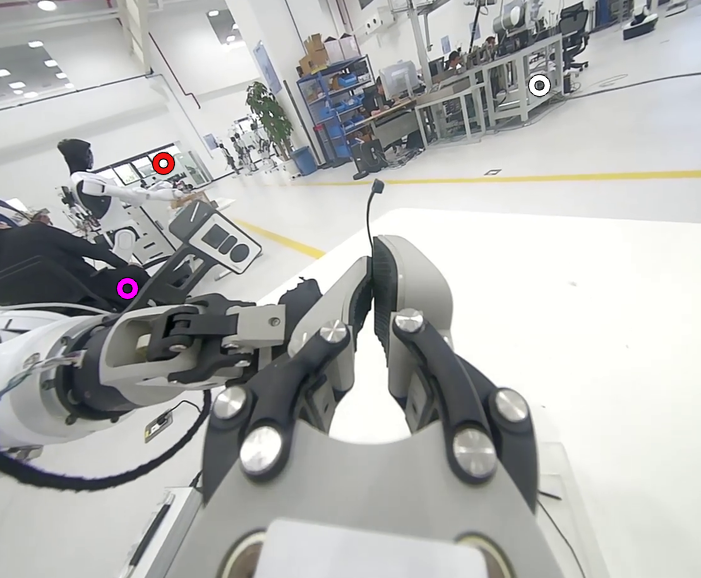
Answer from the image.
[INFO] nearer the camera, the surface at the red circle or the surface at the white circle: The surface at the white circle
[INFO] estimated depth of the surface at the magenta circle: 2.07 m
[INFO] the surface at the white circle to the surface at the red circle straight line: 7.07 m
